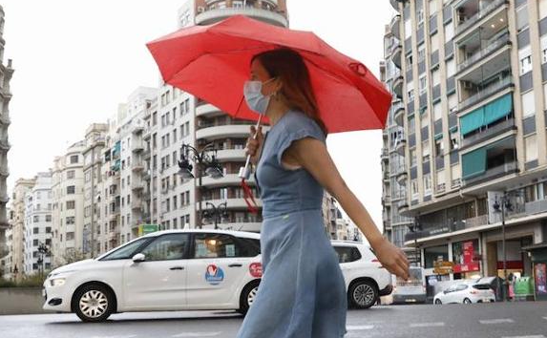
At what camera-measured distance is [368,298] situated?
1639cm

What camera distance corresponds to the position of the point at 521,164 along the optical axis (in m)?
48.4

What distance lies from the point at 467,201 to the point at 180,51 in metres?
56.7

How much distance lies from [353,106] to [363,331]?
759cm

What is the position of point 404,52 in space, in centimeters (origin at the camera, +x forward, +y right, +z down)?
(6977, 1096, -980)

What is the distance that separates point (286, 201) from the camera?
336cm

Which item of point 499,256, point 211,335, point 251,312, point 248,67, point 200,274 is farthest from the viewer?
point 499,256

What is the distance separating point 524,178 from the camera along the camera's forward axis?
160 feet

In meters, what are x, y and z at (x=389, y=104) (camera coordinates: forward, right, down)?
(3.88, 0.54, -0.30)

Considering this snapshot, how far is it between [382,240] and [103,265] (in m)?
12.1

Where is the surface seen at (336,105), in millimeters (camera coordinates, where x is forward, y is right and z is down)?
(3744, 282, -283)

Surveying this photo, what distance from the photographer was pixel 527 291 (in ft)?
146

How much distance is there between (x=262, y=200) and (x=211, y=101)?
0.89 metres

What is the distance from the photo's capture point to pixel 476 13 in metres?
54.5

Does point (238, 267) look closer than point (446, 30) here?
Yes

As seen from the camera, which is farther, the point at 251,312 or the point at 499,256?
the point at 499,256

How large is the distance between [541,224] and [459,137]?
34.8 ft

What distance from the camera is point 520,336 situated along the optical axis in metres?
9.58

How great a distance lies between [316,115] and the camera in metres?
3.47

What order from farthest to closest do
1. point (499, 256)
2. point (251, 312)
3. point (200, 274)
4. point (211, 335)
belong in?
1. point (499, 256)
2. point (200, 274)
3. point (211, 335)
4. point (251, 312)

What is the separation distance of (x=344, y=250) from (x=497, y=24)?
3973 centimetres

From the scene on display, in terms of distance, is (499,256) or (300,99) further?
(499,256)

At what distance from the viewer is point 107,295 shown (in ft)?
48.2
